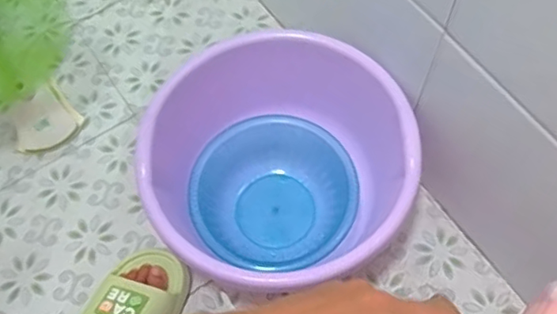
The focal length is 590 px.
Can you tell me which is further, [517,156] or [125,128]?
[125,128]

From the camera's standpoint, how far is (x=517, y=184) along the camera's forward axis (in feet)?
2.66

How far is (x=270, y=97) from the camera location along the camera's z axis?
84.1 cm

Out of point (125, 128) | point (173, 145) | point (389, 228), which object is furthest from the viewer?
point (125, 128)

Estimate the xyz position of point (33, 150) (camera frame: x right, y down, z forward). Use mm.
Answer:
(-383, -11, 921)

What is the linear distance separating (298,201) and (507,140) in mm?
305

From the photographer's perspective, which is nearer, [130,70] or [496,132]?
[496,132]

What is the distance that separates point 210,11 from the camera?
104.8cm

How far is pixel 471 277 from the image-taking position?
811mm

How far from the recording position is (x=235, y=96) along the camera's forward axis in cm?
81.8

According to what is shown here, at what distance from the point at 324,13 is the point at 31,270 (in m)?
0.64

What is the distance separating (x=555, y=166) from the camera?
0.78m

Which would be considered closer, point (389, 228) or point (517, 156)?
point (389, 228)

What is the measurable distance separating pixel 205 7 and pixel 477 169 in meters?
0.55

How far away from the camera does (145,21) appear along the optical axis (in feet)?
3.42

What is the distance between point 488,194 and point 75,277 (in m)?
0.60

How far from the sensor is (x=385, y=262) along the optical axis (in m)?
0.83

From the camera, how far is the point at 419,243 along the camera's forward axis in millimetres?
838

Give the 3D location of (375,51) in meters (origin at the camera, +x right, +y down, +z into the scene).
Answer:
(0.169, -0.183, 1.028)

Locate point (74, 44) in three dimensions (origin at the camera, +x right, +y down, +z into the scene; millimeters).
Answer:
(-355, -196, 1025)

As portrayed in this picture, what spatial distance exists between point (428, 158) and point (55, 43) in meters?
0.67

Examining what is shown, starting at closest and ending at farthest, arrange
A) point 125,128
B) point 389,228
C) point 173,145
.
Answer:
point 389,228 < point 173,145 < point 125,128

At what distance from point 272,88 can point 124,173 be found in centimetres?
27.1
